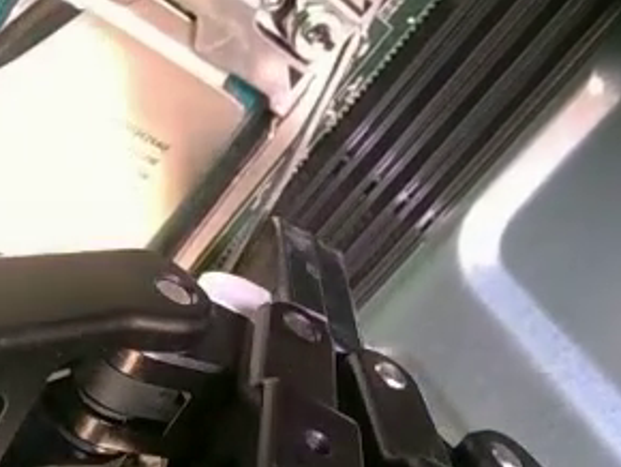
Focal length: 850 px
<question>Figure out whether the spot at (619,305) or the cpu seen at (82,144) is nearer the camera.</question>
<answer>Closer: the cpu seen at (82,144)</answer>
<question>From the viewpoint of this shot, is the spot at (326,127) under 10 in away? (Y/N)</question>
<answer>Y</answer>
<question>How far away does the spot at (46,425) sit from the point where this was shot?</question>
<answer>Roughly 10.0 cm from the viewpoint.</answer>
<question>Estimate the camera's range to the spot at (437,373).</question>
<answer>It's 18.7 cm away.</answer>
